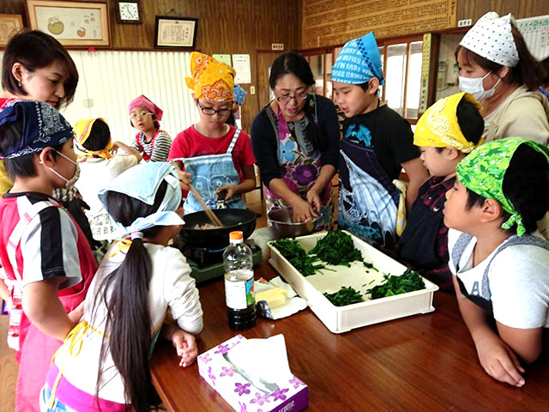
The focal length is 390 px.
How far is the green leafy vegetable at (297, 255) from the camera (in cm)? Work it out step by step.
Edge pixels: (277, 239), (315, 274)
Actual size: about 18.8 cm
Size in pixels = sqrt((315 - 277)^2 + (274 - 239)^2) = 52 px
Distance = focal length * actual size / size in pixels = 390 * 18.8 / 52 = 141.0 cm
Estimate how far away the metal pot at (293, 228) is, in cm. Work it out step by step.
Edge pixels: (268, 220), (317, 220)
Actual size: about 20.7 cm
Size in pixels = 317 - 268 = 49 px
Distance = focal length * actual size / size in pixels = 390 * 20.7 / 49 = 164.8 cm
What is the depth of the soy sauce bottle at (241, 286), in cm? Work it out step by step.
Edge pixels: (236, 230), (242, 330)
Actual size: about 27.4 cm
Size in pixels = sqrt((242 - 236)^2 + (330 - 230)^2) = 100 px
Distance = focal length * actual size / size in pixels = 390 * 27.4 / 100 = 106.9 cm
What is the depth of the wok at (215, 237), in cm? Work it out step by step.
Edge pixels: (180, 232), (256, 225)
Actual size: about 26.6 cm
Size in pixels = sqrt((256 - 180)^2 + (232 - 225)^2) = 76 px
Distance = focal length * actual size / size in pixels = 390 * 26.6 / 76 = 136.5 cm
